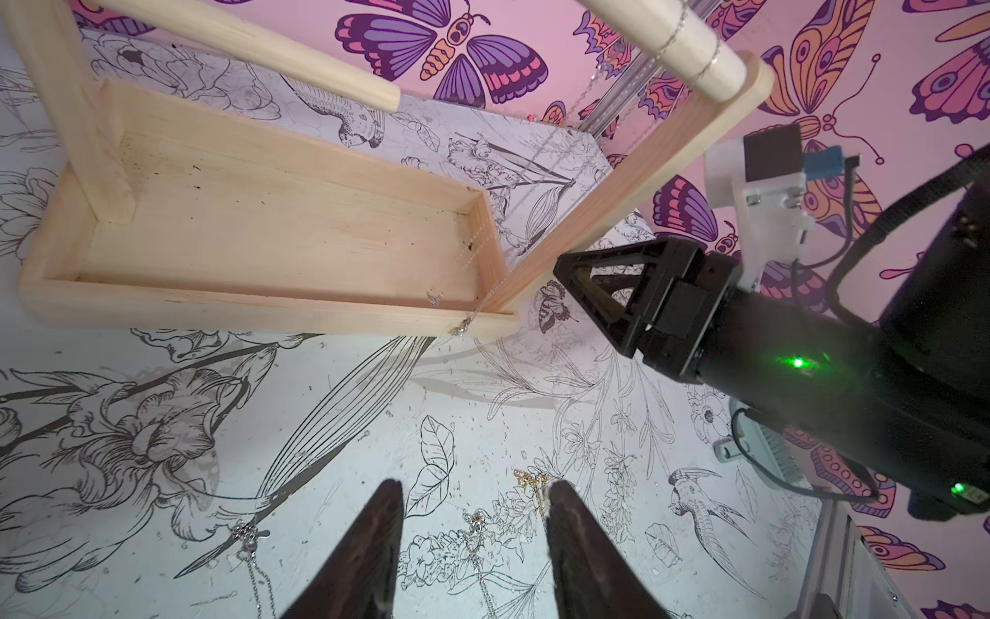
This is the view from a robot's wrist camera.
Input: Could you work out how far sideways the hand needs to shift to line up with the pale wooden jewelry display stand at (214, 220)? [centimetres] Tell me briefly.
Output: Probably 19 centimeters to the left.
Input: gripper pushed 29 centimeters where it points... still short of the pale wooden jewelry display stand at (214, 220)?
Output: no
